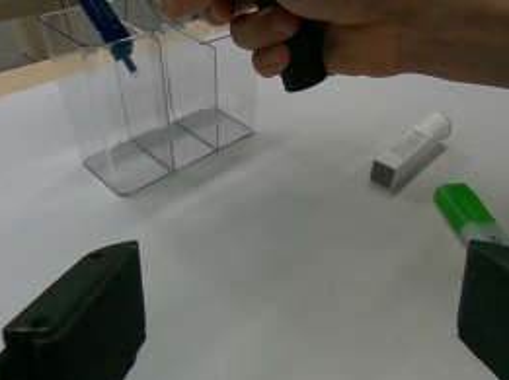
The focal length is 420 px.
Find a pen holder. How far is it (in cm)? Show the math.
Position in the image: (155, 115)
Edges: (68, 110), (246, 54)
Size in the image = √((246 − 68)² + (110 − 54)²) = 187 px
Real size ≈ 12.4 cm
Distance = focal length × real size / size in the image = 420 × 12.4 / 187 = 27.9 cm
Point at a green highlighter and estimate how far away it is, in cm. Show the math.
Position in the image: (463, 209)
Edges: (455, 231), (485, 209)
Size in the image = √((485 − 455)² + (231 − 209)²) = 37 px
Real size ≈ 2.4 cm
Distance = focal length × real size / size in the image = 420 × 2.4 / 37 = 27.2 cm
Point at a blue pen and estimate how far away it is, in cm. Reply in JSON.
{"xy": [112, 32], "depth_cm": 24.3}
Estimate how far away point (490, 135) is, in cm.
37.3
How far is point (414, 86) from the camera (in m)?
0.431
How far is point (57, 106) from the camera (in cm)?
36.6
